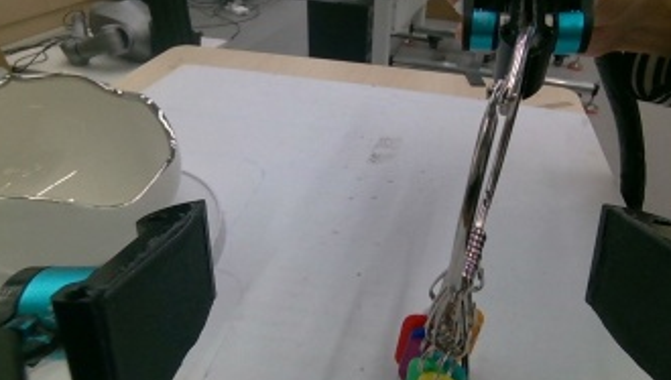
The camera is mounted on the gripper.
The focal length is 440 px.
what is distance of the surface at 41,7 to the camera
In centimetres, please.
The surface at 41,7 sits about 257.0 centimetres away.
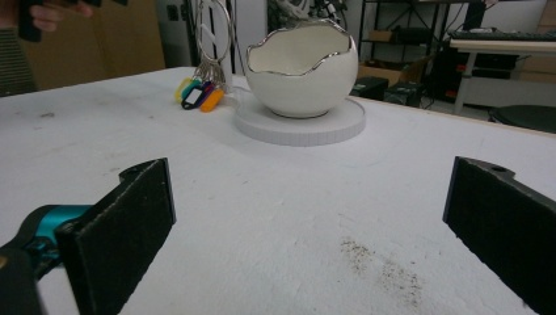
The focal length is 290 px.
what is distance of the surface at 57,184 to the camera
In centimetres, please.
The surface at 57,184 sits about 24.6 centimetres away.
